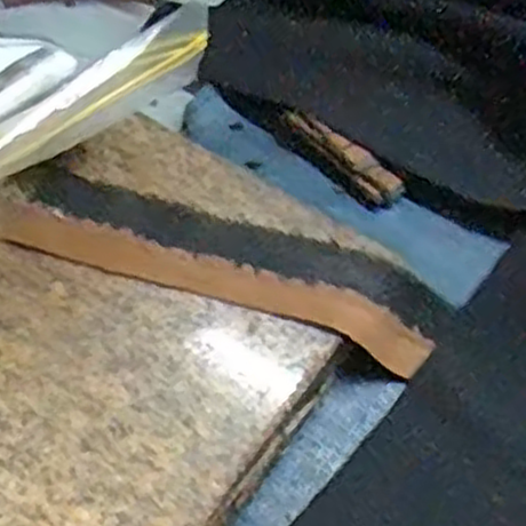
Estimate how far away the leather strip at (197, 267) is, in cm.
39.2
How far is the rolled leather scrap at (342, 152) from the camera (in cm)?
44.5
